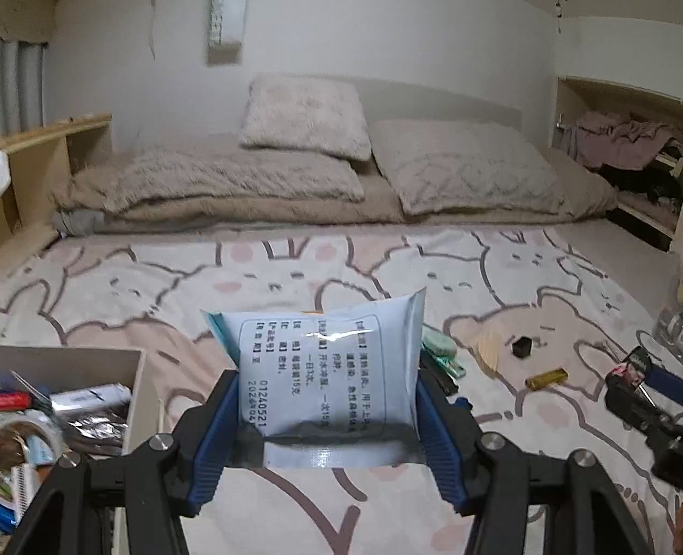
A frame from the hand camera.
### Depth reading at the spot at (100, 179)? Measure in centimeters. Return JSON.
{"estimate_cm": 69.1}

### Depth reading at the spot at (119, 98)? Measure in centimeters. Return JSON.
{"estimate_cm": 88.2}

### Depth reading at the spot at (379, 458)? Measure in centimeters. Return JSON.
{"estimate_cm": 9.8}

### Depth reading at the spot at (577, 367)? Measure in centimeters. Return JSON.
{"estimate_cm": 39.9}

### Depth reading at the spot at (388, 303)? Measure in centimeters. Return JSON.
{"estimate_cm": 12.5}

### Depth reading at the spot at (410, 503)? Measure in centimeters. Return JSON.
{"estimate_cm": 24.3}

